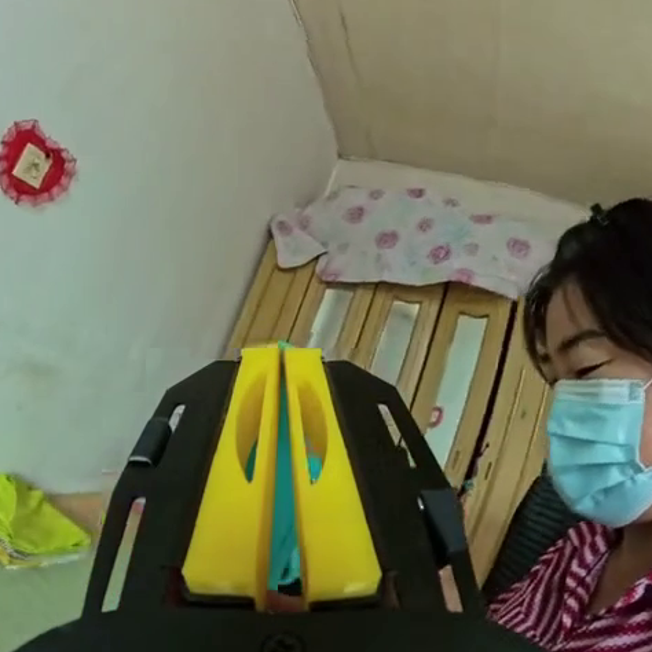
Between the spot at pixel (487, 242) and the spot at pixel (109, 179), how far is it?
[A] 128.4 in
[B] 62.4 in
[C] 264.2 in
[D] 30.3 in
B
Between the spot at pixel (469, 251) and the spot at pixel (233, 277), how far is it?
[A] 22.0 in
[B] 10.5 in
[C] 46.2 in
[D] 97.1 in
C
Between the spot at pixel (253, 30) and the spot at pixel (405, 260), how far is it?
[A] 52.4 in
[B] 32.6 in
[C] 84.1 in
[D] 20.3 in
A
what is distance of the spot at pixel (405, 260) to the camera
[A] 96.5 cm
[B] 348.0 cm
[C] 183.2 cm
C
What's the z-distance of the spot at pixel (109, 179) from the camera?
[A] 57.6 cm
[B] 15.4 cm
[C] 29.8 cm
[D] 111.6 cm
D
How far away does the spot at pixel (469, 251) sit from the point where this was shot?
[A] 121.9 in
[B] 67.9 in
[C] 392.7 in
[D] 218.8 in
B
